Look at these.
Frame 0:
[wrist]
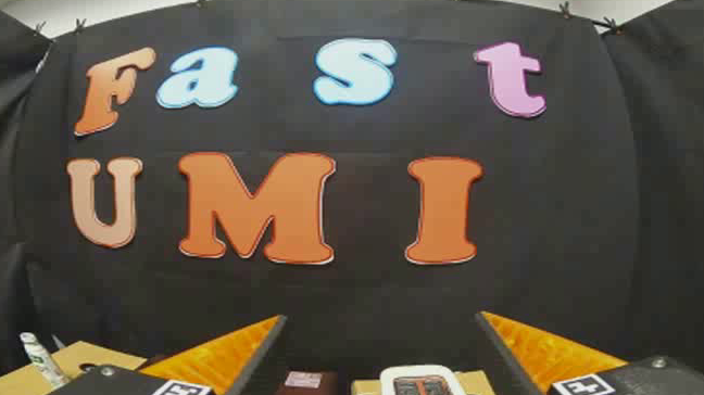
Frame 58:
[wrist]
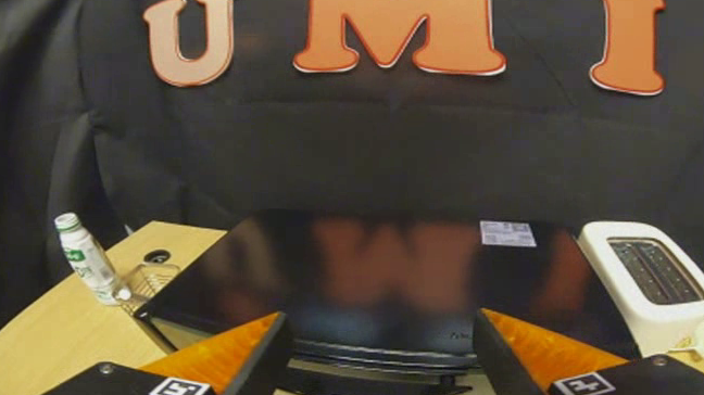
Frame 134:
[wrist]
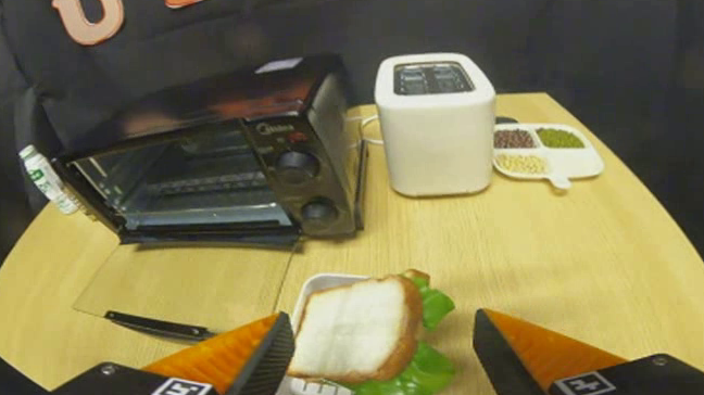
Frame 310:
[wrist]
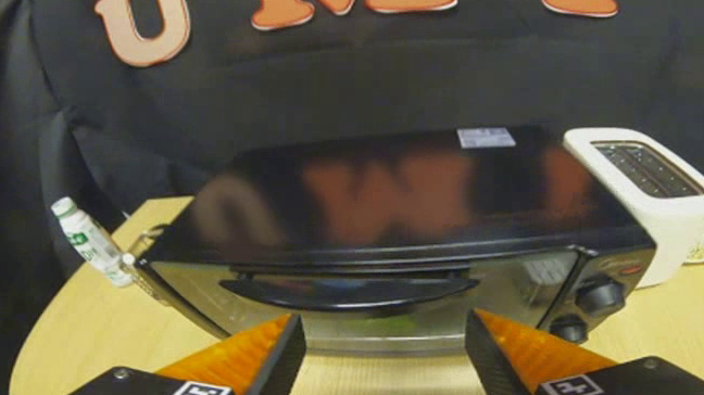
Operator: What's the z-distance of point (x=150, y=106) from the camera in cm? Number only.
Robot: 78.9
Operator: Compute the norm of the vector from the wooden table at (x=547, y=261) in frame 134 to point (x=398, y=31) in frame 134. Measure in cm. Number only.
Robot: 62.9
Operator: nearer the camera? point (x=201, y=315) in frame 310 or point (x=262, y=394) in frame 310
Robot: point (x=262, y=394) in frame 310
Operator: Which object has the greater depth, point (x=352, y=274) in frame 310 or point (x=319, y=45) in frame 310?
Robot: point (x=319, y=45) in frame 310
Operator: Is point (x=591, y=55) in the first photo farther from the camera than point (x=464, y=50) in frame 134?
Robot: Yes
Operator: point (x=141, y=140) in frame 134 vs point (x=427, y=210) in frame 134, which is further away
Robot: point (x=427, y=210) in frame 134
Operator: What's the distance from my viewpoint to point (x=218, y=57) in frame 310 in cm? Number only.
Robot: 68.6
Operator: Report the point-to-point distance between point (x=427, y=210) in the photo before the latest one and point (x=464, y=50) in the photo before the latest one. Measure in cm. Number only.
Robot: 51.8
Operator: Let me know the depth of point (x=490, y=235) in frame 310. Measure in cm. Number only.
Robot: 17.7
